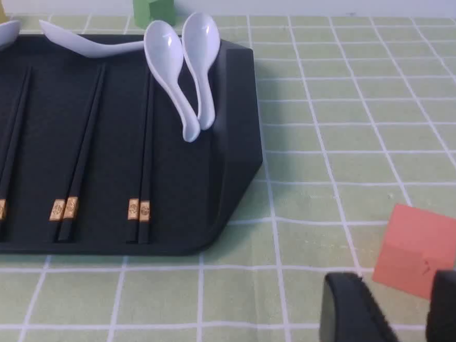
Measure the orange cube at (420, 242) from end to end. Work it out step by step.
True size ≈ 5.1 cm
Opposite edges: (405, 292), (431, 211)
Size in the image = sqrt((431 - 405)^2 + (292 - 211)^2) = 85 px
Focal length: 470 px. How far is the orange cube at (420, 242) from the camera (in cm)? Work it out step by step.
Depth = focal length * true size / size in the image = 470 * 5.1 / 85 = 28.2 cm
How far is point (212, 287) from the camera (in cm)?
29.0
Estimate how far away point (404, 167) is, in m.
0.370
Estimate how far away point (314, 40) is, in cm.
52.9
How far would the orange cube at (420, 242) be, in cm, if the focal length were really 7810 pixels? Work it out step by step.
Depth = focal length * true size / size in the image = 7810 * 5.1 / 85 = 468.6 cm
